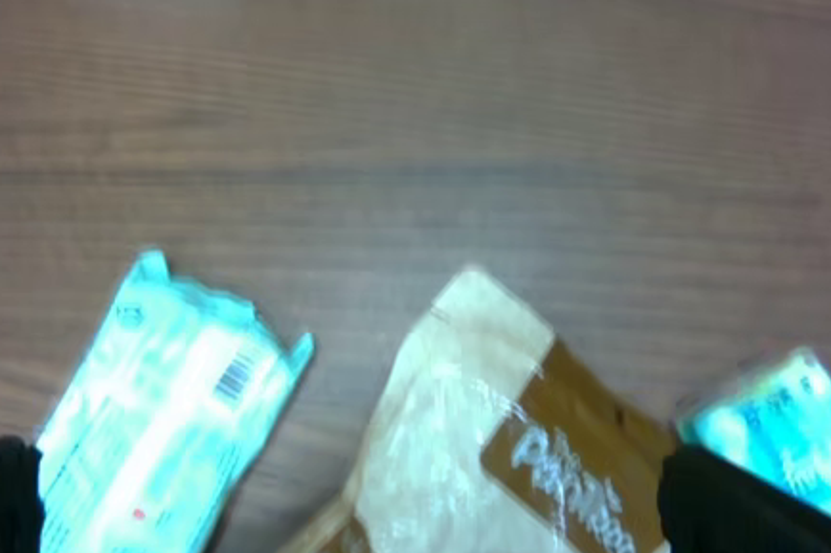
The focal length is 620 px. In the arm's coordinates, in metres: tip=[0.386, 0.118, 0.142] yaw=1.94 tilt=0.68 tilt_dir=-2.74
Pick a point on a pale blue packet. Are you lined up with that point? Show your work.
Pale blue packet: at (163, 420)
Spot straight below the gripper: (373, 437)
Offset right in the picture ≈ -0.075 m
Offset up in the picture ≈ 0.005 m
Picture right, in the arm's axes = (cos(yaw), sin(yaw)) = (cos(1.94), sin(1.94)) = (-0.361, 0.933)
Picture up, in the arm's axes = (-sin(yaw), cos(yaw)) = (-0.933, -0.361)
Move = offset right × picture right + offset up × picture up = -0.075 × (-0.361, 0.933) + 0.005 × (-0.933, -0.361) = (0.022, -0.072) m
Goal = tip + move = (0.386, 0.118) + (0.022, -0.072) = (0.408, 0.046) m
Length of the move = √(0.022² + (-0.072)²) = 0.075 m
Lined up (within 0.02 m)? 0.075 ≥ 0.02, so no
